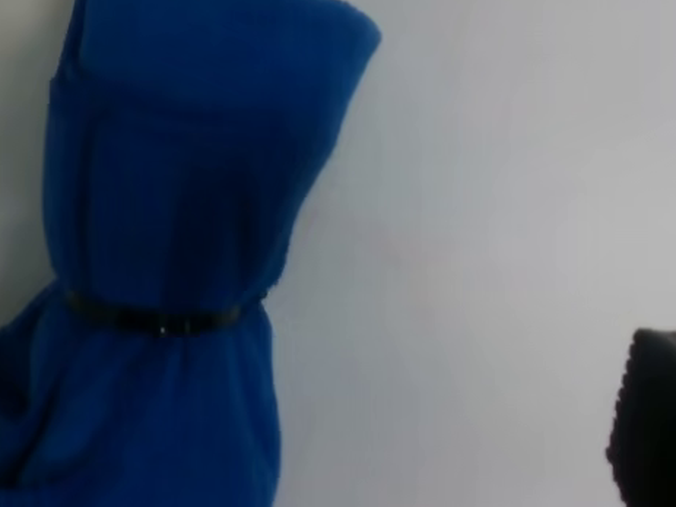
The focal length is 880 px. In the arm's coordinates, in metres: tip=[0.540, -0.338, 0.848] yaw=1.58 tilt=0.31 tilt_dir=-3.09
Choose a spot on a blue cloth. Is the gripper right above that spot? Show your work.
Blue cloth: pixel (203, 85)
Spot straight below the gripper: (267, 288)
Offset right in the image ~ -0.013 m
Offset up in the image ~ 0.045 m
Image right, in the arm's axes = (cos(yaw), sin(yaw)) = (cos(1.58), sin(1.58)) = (-0.009, 1.000)
Image up, in the arm's axes = (-sin(yaw), cos(yaw)) = (-1.000, -0.009)
Move = offset right * image right + offset up * image up = -0.013 * (-0.009, 1.000) + 0.045 * (-1.000, -0.009) = (-0.045, -0.013) m
Target = tip + move = (0.540, -0.338) + (-0.045, -0.013) = (0.495, -0.351) m
Distance to move = sqrt((-0.045)**2 + (-0.013)**2) = 0.047 m
Lined up (within 0.02 m)? 0.047 >= 0.02, so no
